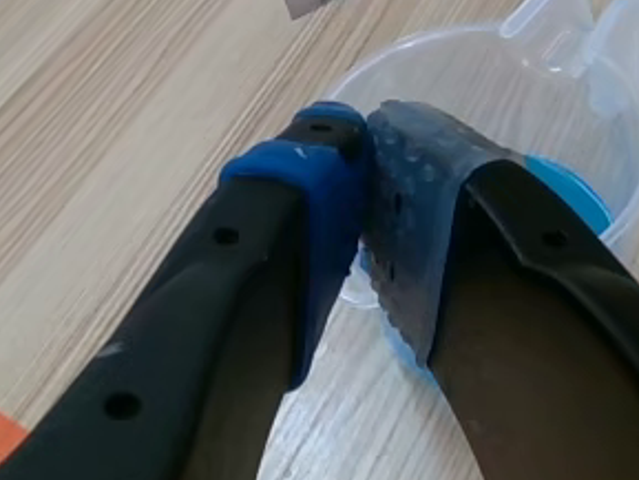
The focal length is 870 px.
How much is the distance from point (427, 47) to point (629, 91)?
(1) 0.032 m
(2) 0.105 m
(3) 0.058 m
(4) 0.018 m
3

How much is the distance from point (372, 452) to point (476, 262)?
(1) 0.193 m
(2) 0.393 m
1

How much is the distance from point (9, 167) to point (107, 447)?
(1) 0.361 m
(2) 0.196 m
1

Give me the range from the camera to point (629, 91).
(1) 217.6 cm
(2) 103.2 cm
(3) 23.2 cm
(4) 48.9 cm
3

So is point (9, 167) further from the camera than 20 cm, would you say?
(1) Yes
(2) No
1

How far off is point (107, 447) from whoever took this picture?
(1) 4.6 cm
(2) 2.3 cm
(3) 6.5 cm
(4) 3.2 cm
3

